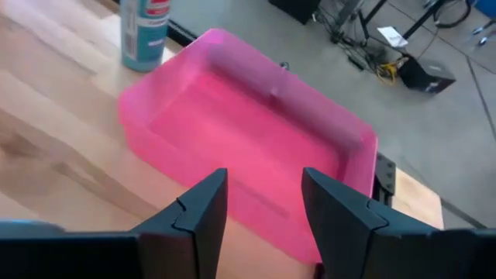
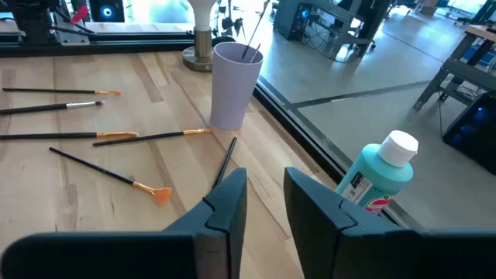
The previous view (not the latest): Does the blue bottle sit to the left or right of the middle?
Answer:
left
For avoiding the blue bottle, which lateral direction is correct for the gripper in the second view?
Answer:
left
